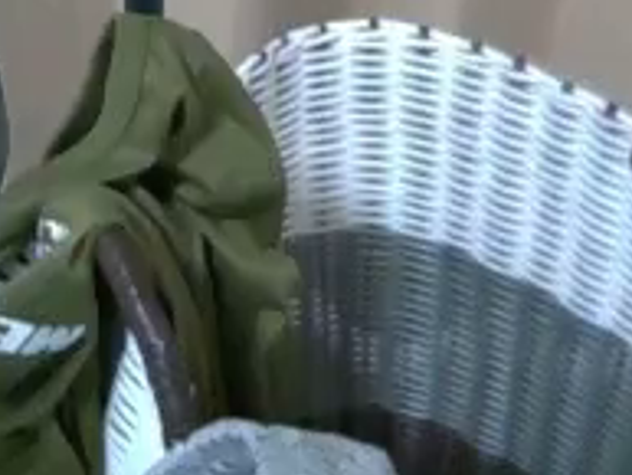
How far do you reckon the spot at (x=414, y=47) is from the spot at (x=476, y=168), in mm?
90 mm

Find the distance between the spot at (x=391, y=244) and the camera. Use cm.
70.7 cm

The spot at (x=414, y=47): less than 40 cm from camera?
no

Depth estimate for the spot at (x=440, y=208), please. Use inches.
27.2 in

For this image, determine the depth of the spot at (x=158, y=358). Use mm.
374 mm

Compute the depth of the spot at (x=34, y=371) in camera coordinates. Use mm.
390 mm

